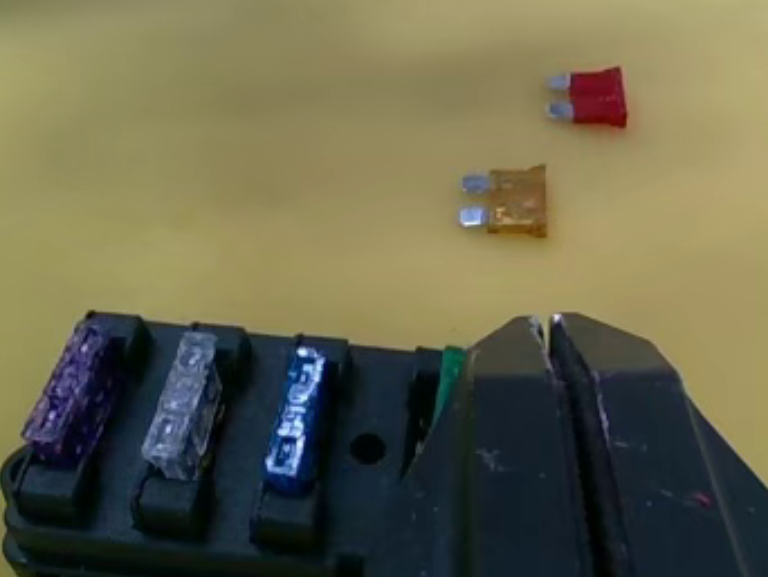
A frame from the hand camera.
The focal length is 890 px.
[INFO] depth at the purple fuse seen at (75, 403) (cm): 11.5
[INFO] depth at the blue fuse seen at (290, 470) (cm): 10.9
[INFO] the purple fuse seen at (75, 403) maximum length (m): 0.019
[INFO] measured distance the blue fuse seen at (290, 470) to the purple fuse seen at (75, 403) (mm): 31
